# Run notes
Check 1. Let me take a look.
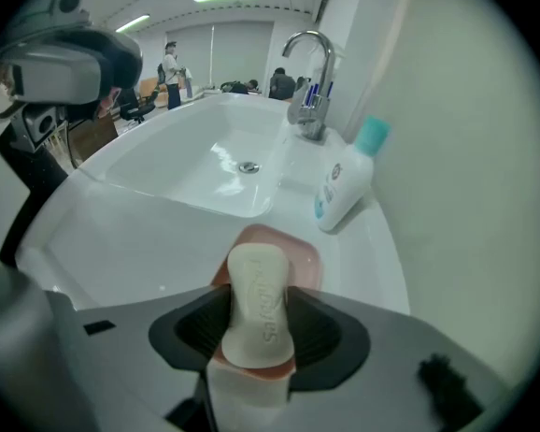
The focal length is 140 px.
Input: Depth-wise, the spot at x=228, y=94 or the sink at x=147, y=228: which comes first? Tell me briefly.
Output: The sink at x=147, y=228, it seems.
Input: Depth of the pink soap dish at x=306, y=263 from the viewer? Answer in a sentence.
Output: It's roughly 13.3cm from the lens.
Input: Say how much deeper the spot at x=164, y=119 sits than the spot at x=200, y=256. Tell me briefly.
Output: 18.5cm, approximately.
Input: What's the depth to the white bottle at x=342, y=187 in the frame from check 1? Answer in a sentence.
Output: It's about 13.0cm away.
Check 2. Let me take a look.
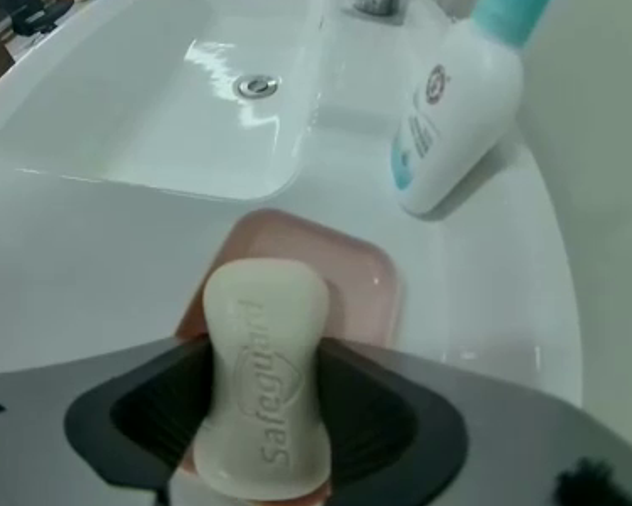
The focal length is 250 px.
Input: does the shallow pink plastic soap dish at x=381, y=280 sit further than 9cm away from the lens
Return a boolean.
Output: True
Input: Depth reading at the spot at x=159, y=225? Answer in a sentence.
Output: The depth is 12.3cm.
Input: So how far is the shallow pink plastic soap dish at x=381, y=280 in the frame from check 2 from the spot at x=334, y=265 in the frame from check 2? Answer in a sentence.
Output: I get 2.4cm.
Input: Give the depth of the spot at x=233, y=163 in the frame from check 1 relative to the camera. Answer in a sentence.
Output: It's roughly 45.2cm from the lens.
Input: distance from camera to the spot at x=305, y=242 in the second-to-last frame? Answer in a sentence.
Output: That's 14.6cm.
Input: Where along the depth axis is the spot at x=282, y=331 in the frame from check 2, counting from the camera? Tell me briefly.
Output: Close to 9.9cm.
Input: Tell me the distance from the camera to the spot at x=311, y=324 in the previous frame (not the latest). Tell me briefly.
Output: Approximately 7.4cm.
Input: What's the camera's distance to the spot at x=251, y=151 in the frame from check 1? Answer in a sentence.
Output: It's roughly 51.4cm from the lens.
